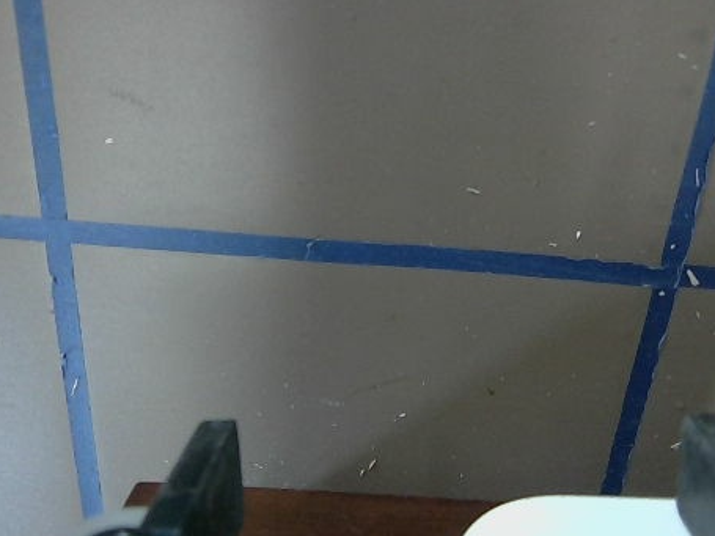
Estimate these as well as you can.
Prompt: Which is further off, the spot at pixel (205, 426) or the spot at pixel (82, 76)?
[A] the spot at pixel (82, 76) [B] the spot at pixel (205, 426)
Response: A

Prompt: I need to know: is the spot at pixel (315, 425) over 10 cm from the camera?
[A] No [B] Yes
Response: B

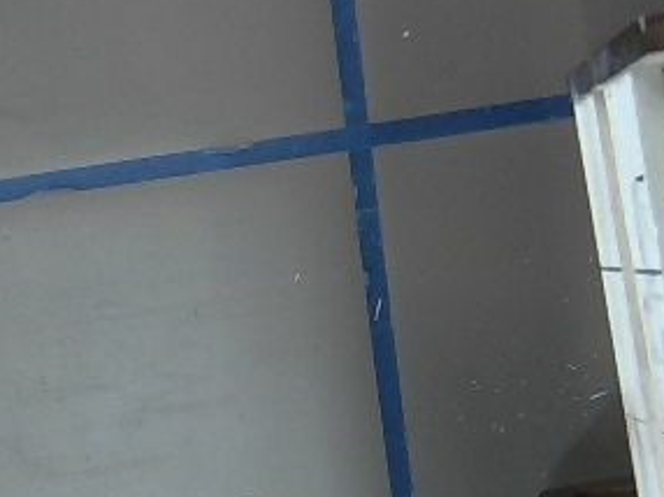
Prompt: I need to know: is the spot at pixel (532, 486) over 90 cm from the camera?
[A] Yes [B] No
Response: B

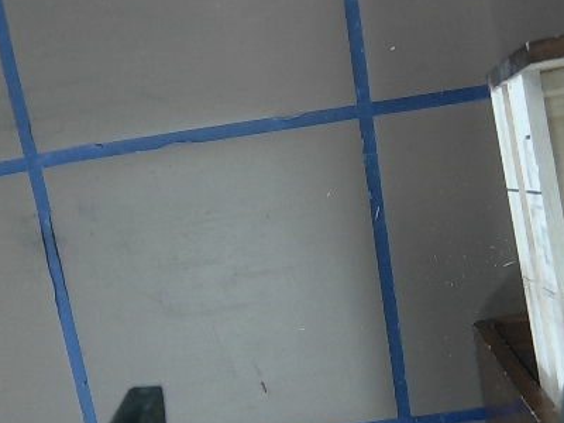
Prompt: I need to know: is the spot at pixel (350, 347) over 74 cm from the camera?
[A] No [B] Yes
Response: A

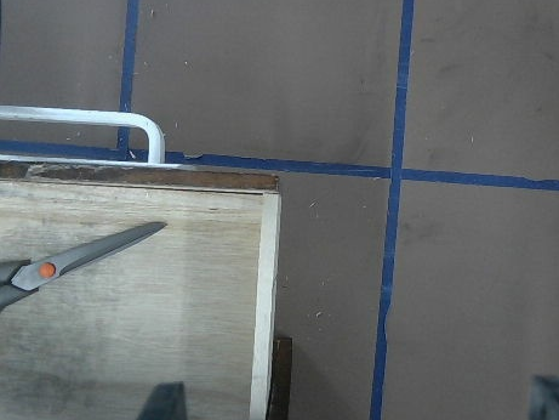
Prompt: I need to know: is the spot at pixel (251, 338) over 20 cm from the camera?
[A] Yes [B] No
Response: A

